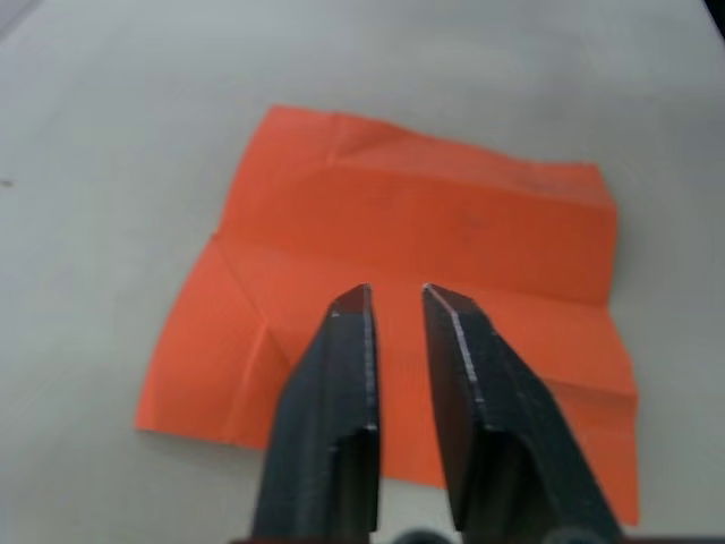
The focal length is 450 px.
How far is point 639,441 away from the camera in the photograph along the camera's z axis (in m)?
0.152

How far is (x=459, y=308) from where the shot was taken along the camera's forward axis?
0.079 metres

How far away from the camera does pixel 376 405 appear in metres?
0.060

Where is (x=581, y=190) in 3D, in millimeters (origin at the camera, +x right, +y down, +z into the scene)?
(102, -37, 206)

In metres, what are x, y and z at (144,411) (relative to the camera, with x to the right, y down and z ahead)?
(-0.076, 0.049, 0.153)

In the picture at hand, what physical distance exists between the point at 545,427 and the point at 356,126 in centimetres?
18.4

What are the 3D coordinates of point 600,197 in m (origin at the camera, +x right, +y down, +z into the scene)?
(0.110, -0.034, 0.204)

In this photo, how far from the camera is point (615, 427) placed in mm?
154

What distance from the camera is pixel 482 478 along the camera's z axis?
6.3 cm

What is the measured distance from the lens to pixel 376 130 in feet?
0.716

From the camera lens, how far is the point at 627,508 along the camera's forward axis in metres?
0.142

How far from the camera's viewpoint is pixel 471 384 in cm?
6.5

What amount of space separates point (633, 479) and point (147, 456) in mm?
161

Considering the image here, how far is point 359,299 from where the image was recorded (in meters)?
0.082
